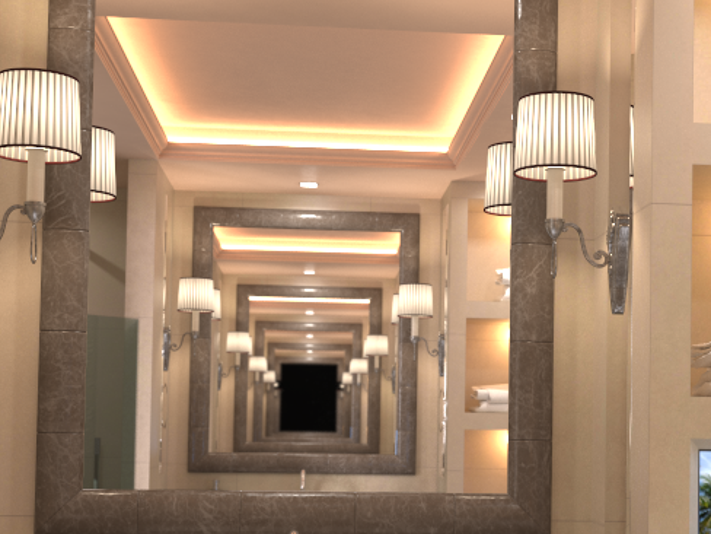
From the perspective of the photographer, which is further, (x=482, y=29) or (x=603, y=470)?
(x=482, y=29)

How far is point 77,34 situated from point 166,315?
0.64 m

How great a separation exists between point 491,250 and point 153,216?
0.75 metres

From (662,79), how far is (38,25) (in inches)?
54.1

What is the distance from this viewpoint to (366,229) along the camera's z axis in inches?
114

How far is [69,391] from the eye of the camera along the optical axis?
2.82 m

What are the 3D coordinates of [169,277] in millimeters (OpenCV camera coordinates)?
(-405, 26, 2875)

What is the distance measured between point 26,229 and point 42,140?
1.21ft

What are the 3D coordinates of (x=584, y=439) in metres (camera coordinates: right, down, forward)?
(0.52, 0.39, 2.88)

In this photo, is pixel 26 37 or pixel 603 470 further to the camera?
pixel 26 37

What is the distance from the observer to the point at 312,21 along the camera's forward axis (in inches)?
116

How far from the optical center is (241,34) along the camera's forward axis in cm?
295

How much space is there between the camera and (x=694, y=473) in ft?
7.86

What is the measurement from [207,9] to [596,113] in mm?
903

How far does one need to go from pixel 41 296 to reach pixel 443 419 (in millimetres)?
915

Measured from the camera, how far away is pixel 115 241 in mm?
2881

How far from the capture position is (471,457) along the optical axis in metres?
2.85

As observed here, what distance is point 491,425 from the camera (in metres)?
2.86

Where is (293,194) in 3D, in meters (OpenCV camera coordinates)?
(-0.14, -0.16, 2.91)

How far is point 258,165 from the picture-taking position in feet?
9.55

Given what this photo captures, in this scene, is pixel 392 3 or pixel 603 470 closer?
pixel 603 470
